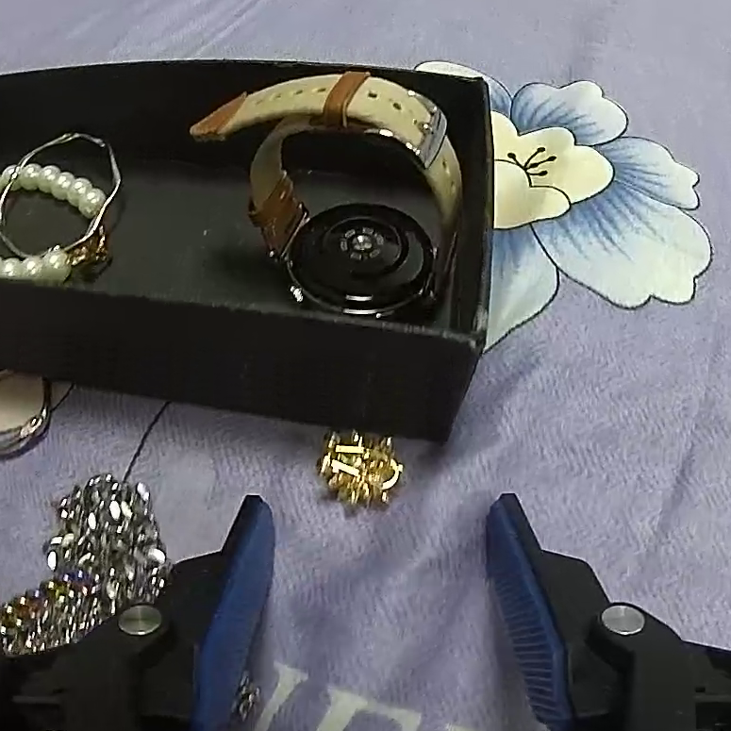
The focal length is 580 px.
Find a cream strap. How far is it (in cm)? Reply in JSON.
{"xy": [340, 100], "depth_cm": 11.5}
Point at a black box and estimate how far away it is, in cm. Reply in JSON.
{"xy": [188, 313], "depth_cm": 10.9}
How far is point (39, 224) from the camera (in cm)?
17.4
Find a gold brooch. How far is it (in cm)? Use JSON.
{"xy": [360, 471], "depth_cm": 13.0}
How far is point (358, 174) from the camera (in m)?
0.18
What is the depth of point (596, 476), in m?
0.13
